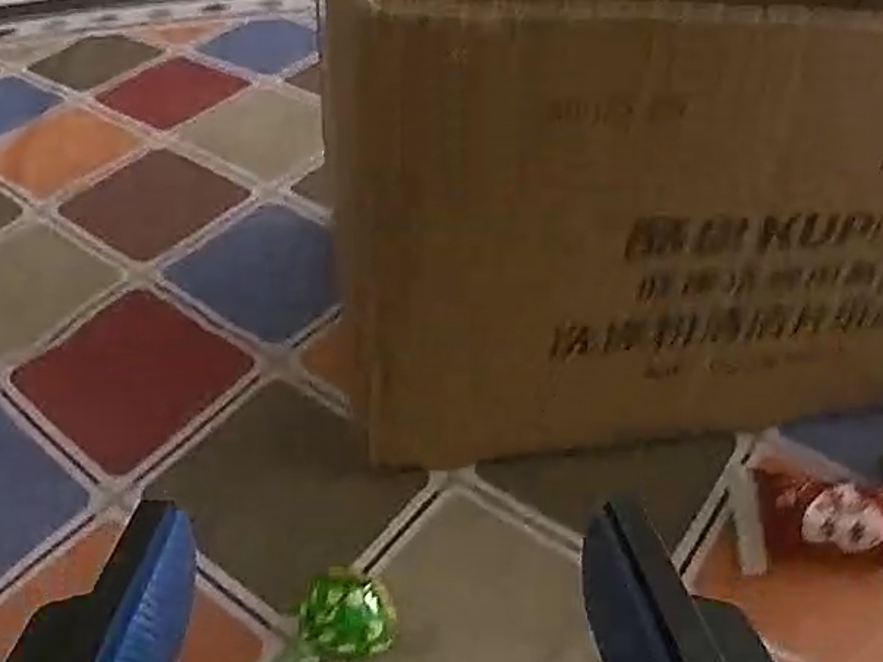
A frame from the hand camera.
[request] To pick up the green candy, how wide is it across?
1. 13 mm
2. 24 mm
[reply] 2
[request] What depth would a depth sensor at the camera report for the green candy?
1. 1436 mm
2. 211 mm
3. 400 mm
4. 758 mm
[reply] 2
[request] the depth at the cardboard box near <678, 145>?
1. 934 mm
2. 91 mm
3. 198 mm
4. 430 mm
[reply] 3
